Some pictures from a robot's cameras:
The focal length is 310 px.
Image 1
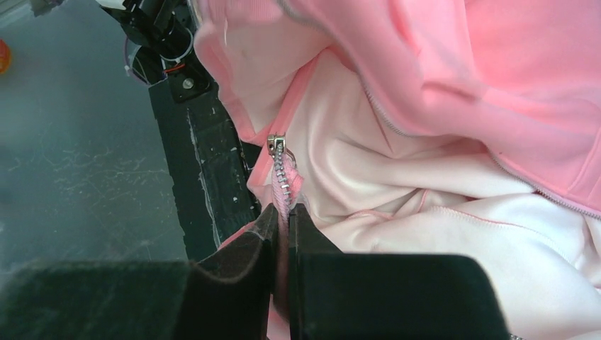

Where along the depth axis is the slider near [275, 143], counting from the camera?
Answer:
0.143 m.
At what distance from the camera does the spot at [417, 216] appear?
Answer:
0.335 m.
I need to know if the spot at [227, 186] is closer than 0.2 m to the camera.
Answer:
No.
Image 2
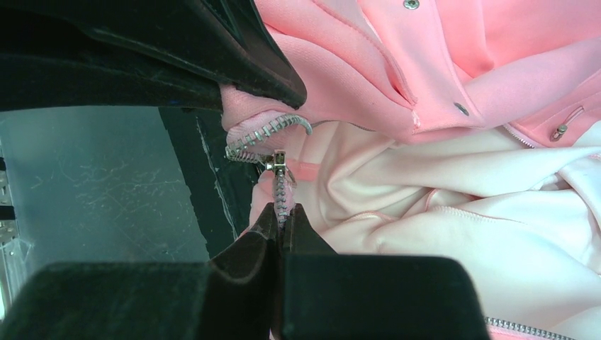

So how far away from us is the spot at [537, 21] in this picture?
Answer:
0.327 m.
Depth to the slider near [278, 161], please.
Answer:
0.124 m.
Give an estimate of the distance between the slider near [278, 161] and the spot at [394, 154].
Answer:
0.283 m.
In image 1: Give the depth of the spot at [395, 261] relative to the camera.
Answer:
0.034 m.
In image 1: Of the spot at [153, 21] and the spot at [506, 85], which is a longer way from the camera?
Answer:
The spot at [153, 21].
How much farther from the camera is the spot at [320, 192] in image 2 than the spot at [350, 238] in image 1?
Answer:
0.063 m.
